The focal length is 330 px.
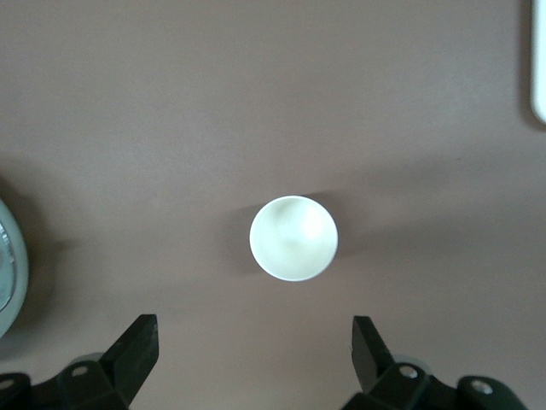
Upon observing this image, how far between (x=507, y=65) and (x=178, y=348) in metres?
0.487

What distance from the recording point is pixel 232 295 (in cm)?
39.0

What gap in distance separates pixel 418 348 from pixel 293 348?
149 millimetres

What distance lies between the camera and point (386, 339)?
389 millimetres

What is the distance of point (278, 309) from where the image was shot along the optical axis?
390 mm

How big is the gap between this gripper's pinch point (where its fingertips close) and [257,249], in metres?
0.154

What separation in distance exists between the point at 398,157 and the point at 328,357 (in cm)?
24.7

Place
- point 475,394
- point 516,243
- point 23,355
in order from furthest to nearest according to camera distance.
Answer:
point 23,355 → point 516,243 → point 475,394

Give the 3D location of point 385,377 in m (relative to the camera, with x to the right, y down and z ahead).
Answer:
(0.034, 0.053, 0.103)

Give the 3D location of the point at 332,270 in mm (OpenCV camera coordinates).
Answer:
(65, 71, 381)

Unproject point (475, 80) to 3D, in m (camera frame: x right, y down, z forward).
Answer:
(0.212, -0.136, 0.347)

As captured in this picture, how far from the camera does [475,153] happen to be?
357 mm

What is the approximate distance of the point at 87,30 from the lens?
35.7 centimetres

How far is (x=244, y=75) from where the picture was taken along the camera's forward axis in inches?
14.03

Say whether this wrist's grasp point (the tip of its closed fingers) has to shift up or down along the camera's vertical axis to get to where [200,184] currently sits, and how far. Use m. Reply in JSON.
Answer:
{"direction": "up", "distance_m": 0.089}

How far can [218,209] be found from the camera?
377 mm

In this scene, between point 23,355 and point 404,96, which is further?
point 23,355

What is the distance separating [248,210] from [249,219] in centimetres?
1.1

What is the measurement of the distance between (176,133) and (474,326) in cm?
40.9

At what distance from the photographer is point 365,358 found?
12.6cm

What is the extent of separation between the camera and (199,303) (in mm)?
393

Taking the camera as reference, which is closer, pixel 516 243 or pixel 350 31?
pixel 350 31

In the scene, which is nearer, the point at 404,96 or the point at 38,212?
the point at 404,96

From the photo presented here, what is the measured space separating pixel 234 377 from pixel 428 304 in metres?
0.249

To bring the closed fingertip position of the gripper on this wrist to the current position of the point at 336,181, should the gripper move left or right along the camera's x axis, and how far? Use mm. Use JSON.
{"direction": "right", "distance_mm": 78}

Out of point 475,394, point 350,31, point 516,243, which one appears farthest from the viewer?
point 516,243

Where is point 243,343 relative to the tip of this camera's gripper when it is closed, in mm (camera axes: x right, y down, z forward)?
(-28, 100, 233)
